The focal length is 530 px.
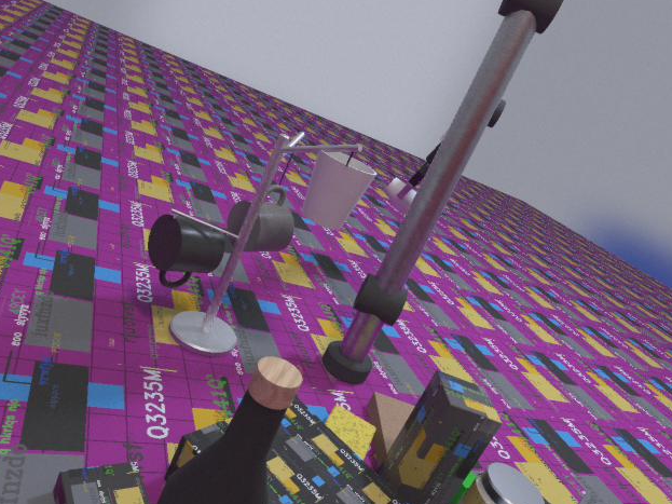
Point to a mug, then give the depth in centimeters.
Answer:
[183, 247], 76.9 centimeters

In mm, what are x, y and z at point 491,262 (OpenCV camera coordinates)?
(707, 49, 2394)

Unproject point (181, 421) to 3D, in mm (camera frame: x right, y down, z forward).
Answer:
(-200, 220, 686)

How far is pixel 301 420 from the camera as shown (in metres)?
0.685

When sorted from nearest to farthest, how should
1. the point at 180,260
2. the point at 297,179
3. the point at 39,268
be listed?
the point at 180,260 < the point at 39,268 < the point at 297,179

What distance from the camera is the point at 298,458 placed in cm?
61.9

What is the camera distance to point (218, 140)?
2229 mm

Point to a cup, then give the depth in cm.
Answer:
[334, 189], 71.2 cm

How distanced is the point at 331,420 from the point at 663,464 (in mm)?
914

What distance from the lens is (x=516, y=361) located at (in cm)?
140.7

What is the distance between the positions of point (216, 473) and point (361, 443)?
46.3cm

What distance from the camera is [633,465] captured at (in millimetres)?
1143

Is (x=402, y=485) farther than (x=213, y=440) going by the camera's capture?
Yes

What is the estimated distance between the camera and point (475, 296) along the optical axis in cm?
179.3

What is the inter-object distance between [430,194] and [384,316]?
222mm

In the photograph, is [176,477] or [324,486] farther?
[324,486]

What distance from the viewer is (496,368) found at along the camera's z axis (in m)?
1.302

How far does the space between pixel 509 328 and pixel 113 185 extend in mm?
1207

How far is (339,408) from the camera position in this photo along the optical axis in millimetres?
816
